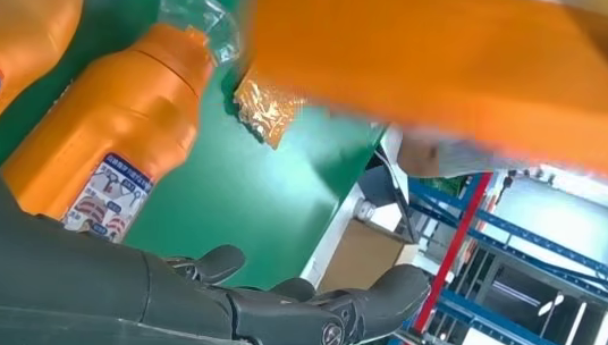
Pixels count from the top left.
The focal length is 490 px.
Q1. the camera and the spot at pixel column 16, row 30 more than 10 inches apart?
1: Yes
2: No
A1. 2

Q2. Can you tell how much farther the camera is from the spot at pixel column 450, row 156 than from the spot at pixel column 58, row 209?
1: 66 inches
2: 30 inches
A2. 2

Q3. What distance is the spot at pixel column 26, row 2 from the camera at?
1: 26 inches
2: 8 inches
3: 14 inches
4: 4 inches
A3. 2

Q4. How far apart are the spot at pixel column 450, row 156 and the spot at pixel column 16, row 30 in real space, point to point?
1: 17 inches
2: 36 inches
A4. 2

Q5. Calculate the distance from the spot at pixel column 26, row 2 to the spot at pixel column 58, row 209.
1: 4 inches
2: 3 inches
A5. 1

